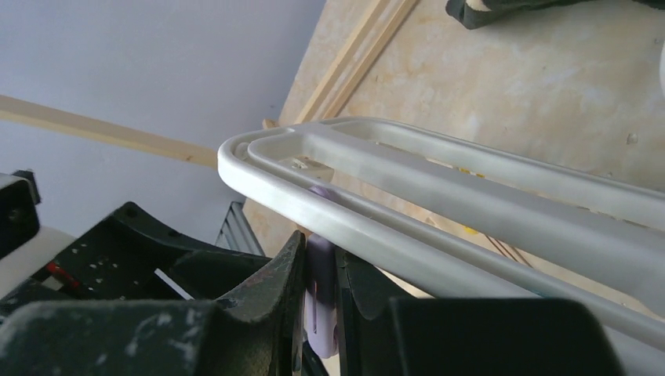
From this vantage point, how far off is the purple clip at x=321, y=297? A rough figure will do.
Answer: Approximately 127 mm
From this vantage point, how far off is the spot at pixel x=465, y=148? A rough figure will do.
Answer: Approximately 193 mm
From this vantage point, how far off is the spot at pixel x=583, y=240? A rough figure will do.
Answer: Approximately 116 mm
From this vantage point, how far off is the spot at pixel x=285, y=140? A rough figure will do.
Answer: Approximately 174 mm
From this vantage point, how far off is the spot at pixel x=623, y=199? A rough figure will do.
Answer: Approximately 151 mm
